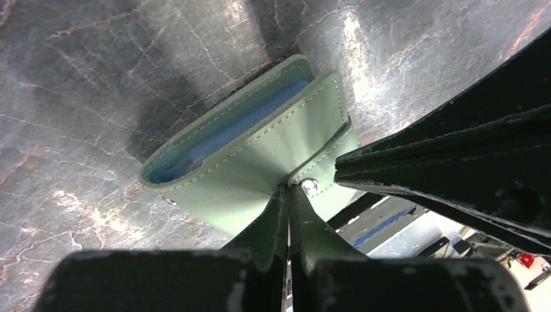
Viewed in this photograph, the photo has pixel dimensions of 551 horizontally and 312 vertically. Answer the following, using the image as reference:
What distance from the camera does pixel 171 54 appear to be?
9.7 centimetres

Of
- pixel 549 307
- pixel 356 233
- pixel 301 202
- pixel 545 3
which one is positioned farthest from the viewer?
pixel 549 307

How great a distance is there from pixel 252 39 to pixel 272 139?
0.036 metres

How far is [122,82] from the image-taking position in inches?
3.79

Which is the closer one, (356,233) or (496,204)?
(496,204)

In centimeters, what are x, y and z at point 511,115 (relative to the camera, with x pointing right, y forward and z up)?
(5.3, 6.9, 0.9)

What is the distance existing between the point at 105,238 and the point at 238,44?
100 mm

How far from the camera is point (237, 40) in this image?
0.341ft

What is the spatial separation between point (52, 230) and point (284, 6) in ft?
0.380

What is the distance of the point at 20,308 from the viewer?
0.147m

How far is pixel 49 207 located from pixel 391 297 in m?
0.123

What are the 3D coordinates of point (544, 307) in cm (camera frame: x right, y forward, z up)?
(283.3, 324.3, -160.3)

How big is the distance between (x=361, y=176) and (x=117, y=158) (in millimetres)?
86

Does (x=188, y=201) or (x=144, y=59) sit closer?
(x=144, y=59)

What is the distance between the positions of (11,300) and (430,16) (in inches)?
8.52

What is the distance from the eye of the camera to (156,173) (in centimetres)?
12.0

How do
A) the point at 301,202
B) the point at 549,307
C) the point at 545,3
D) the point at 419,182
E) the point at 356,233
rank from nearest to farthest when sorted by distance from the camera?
1. the point at 419,182
2. the point at 301,202
3. the point at 545,3
4. the point at 356,233
5. the point at 549,307

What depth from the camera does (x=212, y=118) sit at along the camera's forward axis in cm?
11.8

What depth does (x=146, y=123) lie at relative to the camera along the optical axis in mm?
110

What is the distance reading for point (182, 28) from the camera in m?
0.093

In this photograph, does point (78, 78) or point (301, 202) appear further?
point (301, 202)

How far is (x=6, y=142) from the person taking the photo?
0.093 metres

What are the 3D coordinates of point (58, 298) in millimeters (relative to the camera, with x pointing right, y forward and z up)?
(-21, 32, -14)
